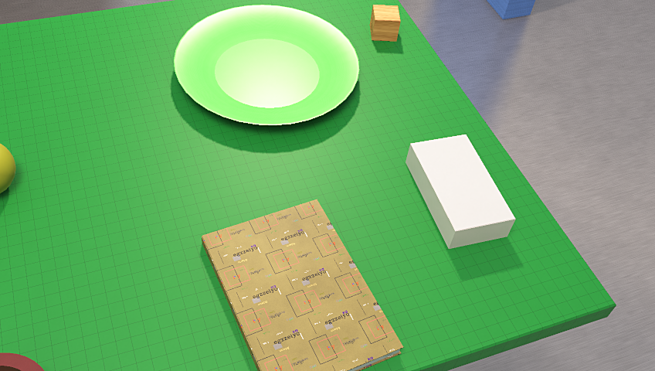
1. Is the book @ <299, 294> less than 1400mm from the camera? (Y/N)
Y
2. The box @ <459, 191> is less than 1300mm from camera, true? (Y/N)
Y
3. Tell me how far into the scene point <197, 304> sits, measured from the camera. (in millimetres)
717mm.
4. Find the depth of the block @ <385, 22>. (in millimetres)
It's 1004mm away.
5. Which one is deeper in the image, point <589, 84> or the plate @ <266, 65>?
It's point <589, 84>.
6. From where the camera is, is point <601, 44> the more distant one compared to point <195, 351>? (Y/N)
Y
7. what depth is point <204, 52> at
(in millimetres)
About 961mm.
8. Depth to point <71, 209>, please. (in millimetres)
Approximately 781mm.
